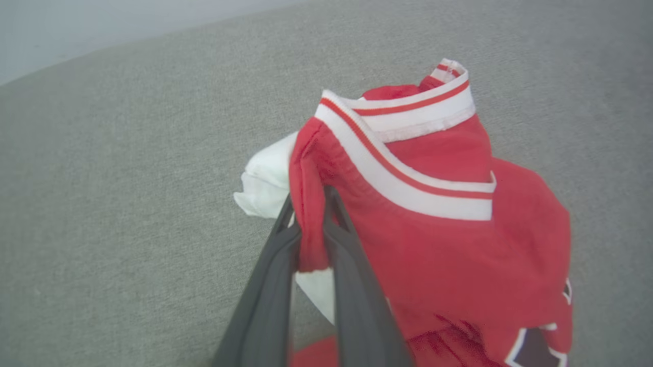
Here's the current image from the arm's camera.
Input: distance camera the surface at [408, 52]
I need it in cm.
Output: Depth: 24.8 cm.
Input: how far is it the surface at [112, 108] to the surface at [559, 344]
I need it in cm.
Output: Best guess: 36.6 cm.
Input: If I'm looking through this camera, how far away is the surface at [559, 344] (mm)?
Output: The depth is 111 mm.
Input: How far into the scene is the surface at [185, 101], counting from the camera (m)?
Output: 0.232 m from the camera.
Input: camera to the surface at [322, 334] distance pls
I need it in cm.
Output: That's 15.1 cm.
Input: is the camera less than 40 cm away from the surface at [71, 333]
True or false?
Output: True.
